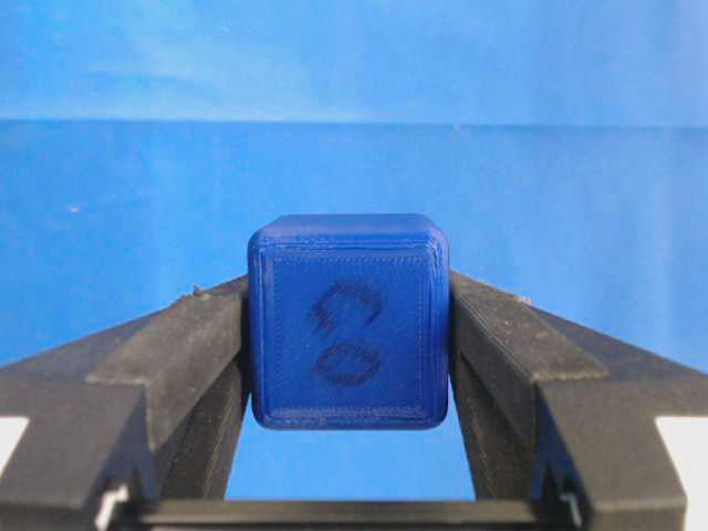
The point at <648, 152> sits 31 cm from the camera.
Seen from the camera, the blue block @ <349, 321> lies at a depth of 13 cm.
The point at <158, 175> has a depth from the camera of 31 cm.
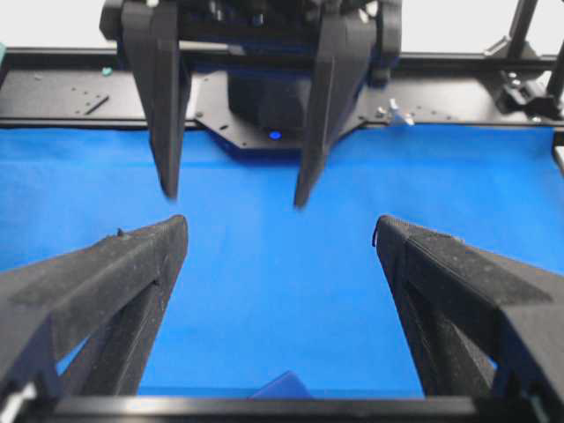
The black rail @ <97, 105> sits 70 cm from the camera.
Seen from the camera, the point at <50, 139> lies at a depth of 63 cm.
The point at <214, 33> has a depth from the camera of 24 cm.
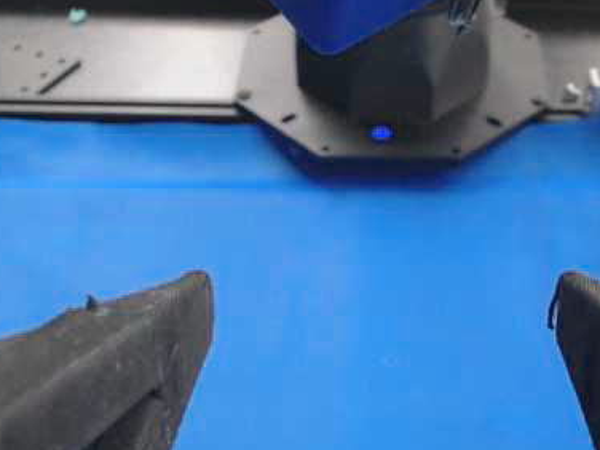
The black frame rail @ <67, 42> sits 75 cm from the camera.
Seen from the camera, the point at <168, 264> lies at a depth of 57 cm.
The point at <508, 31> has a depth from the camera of 69 cm.
